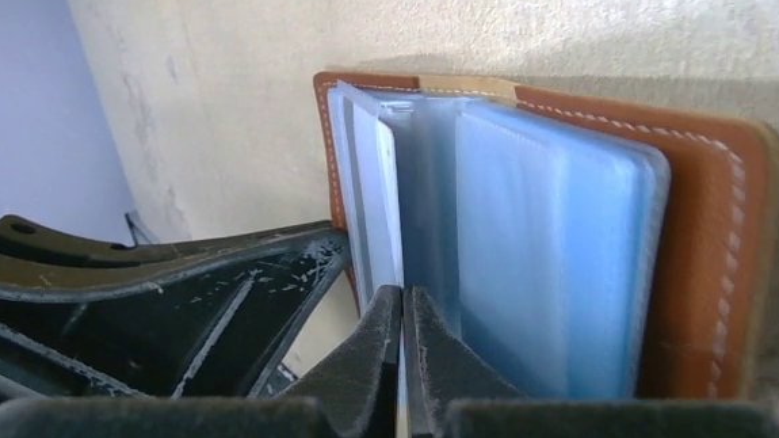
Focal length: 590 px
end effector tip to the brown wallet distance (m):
0.087
